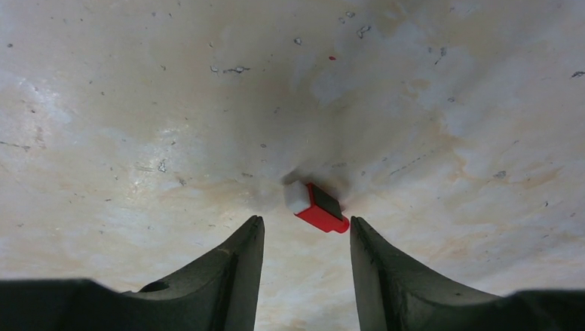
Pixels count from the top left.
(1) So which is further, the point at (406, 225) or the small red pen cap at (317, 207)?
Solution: The point at (406, 225) sits farther back.
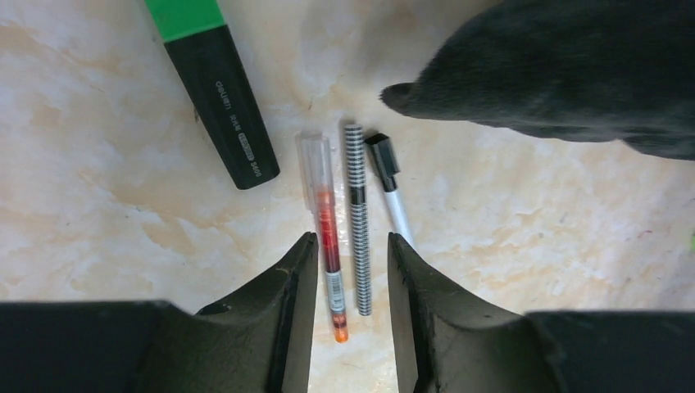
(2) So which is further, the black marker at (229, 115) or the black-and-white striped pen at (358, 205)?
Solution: The black-and-white striped pen sits farther back.
